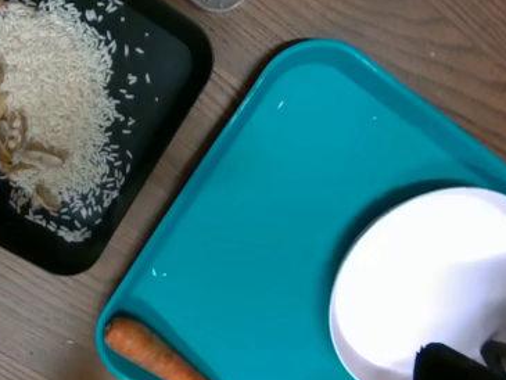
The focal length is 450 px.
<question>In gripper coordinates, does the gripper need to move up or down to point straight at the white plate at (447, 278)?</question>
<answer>down</answer>
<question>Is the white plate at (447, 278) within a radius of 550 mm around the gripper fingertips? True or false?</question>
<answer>true</answer>
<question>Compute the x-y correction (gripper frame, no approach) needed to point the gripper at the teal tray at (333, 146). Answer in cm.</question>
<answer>9.8 cm to the right, then 3.8 cm down</answer>
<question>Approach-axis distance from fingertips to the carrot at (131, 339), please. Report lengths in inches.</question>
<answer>7.4 in</answer>
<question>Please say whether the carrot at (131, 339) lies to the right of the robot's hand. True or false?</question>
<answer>false</answer>
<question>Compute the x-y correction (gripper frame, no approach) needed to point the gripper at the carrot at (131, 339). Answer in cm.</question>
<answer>5.2 cm to the left, then 17.0 cm down</answer>
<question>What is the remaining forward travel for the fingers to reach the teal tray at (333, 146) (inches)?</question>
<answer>9.7 in</answer>
